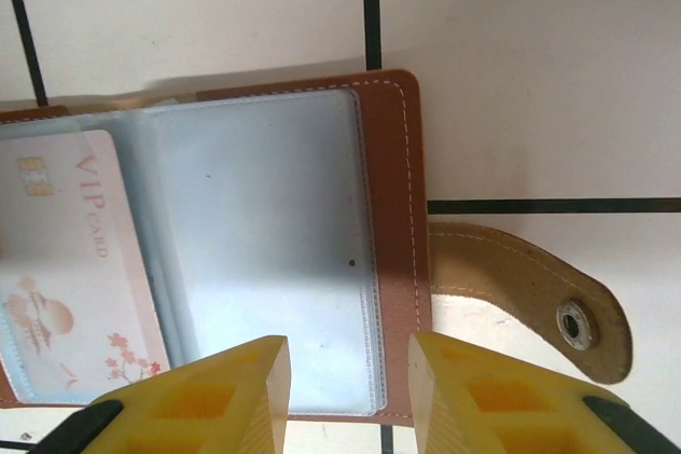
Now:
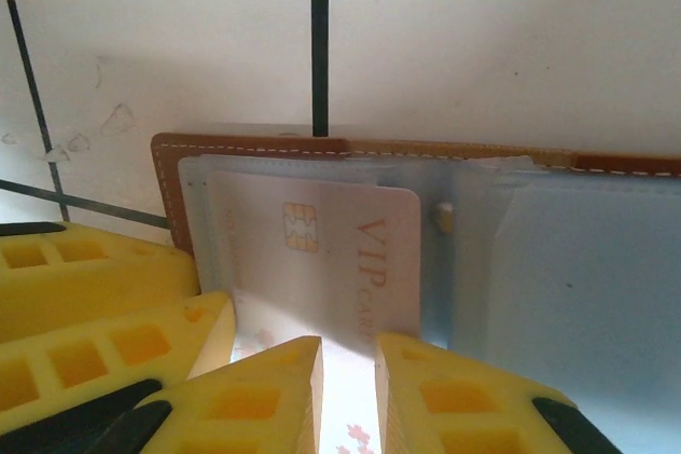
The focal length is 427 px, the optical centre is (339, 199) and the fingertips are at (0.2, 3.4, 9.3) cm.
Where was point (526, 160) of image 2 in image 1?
[172, 100]
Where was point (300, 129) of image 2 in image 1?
[26, 103]
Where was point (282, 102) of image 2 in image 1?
[11, 82]
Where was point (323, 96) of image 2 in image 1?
[38, 75]
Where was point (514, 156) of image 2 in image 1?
[166, 99]
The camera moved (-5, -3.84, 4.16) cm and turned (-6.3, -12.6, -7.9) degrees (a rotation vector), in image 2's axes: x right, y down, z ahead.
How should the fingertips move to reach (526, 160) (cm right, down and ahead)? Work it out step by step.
Same point in image 1: (172, 100)
Lens distortion: small
Corrected for the turn = (172, 100) rotated by (6.3, 12.6, 7.9) degrees = (287, 41)
Parallax in x = 287 - 526 = -239 px
Pixels from centre = 287 - 339 = -52 px
Depth = (focal length * move right - pixels from centre * move ahead) / parallax = (427 * (-5) - (-52) * 4.16) / (-239) = (-2135 - (-216.32)) / (-239) = -1918.68 / (-239) = 8.0 cm
Right of the camera = (x - centre x) * depth / focal length = (526 - 339) * 8.0 / 427 = 3.5 cm
Down from the camera = (y - centre y) * depth / focal length = (160 - 199) * 8.0 / 427 = -0.7 cm
From the fingertips = (right, down, depth) - fingertips = (3.5, -0.7, 8.0) - (0.2, 3.4, 9.3) = (3.3, -4.1, -1.3) cm
Between the fingers? no
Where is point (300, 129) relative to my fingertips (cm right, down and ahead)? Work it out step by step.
Same point in image 1: (26, 103)
Lens distortion: small
Corrected for the turn = (26, 103) rotated by (6.3, 12.6, 7.9) degrees = (161, 34)
Parallax in x = 161 - 300 = -139 px
Pixels from centre = 161 - 339 = -178 px
Depth = (focal length * move right - pixels from centre * move ahead) / parallax = (427 * (-5) - (-178) * 4.16) / (-139) = (-2135 - (-740.48)) / (-139) = -1394.52 / (-139) = 10.0 cm
Right of the camera = (x - centre x) * depth / focal length = (300 - 339) * 10.0 / 427 = -0.9 cm
Down from the camera = (y - centre y) * depth / focal length = (129 - 199) * 10.0 / 427 = -1.6 cm
From the fingertips = (right, down, depth) - fingertips = (-0.9, -1.6, 10.0) - (0.2, 3.4, 9.3) = (-1.1, -5.0, 0.7) cm
Between the fingers? no
